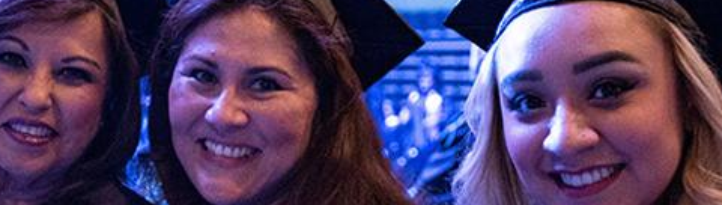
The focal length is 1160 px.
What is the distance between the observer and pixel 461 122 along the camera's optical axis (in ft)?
11.8

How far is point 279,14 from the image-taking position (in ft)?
6.61

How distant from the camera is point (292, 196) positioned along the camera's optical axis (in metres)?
2.04

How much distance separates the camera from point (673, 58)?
60.8 inches

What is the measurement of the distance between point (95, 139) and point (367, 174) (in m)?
0.50

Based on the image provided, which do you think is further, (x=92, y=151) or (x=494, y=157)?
(x=92, y=151)

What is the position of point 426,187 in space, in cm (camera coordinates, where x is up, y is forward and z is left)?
(-27, 367, -20)

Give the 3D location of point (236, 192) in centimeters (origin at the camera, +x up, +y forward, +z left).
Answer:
(-15, 196, 21)

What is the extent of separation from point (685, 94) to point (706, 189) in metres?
0.13

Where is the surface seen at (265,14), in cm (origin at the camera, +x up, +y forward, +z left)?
(15, 201, 17)

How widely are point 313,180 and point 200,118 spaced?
0.77 ft

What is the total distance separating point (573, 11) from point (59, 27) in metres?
0.92

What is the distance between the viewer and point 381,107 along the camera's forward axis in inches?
367

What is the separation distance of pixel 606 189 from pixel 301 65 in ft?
2.20

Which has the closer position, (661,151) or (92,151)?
(661,151)

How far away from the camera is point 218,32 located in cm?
199

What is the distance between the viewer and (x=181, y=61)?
2.02 m

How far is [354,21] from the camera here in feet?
7.10

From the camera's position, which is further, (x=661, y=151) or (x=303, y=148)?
(x=303, y=148)

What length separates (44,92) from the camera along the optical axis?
196cm

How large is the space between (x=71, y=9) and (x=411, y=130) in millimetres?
7154
